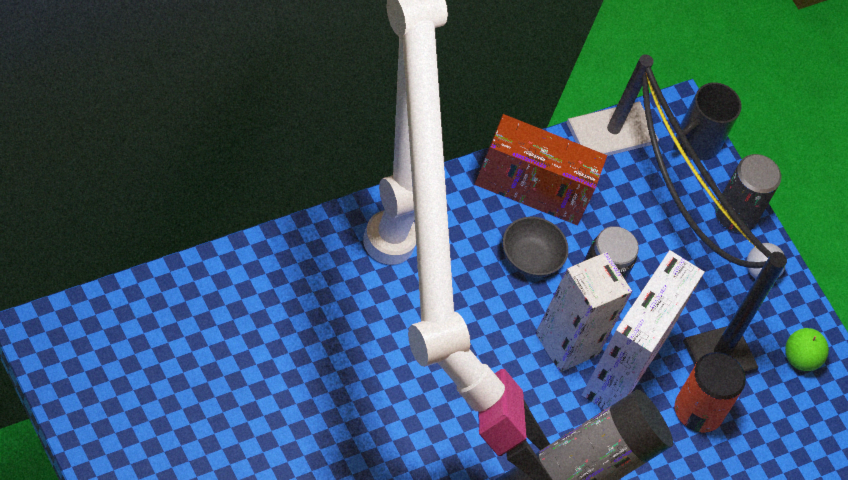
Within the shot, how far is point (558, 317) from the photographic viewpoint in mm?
4286

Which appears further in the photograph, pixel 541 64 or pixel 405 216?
pixel 541 64

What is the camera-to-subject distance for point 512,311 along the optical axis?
172.43 inches

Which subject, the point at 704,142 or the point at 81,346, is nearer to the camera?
the point at 81,346

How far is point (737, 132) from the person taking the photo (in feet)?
18.985

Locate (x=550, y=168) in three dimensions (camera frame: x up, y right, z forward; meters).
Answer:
(0.102, 0.180, 4.390)

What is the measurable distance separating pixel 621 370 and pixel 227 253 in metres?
0.579

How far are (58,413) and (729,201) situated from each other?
1035 mm

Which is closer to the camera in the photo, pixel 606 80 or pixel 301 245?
pixel 301 245

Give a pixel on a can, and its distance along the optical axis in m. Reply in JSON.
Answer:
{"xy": [750, 190], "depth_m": 4.428}

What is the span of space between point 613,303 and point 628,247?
0.385 feet

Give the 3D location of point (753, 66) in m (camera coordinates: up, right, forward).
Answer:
(0.331, 0.628, 5.873)

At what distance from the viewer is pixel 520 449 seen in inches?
157.57

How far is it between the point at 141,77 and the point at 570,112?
153.1cm

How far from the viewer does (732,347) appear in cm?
436.4

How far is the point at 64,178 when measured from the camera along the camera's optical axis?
450.5cm

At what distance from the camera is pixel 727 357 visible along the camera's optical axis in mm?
4284

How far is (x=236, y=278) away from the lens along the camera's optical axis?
4314 mm
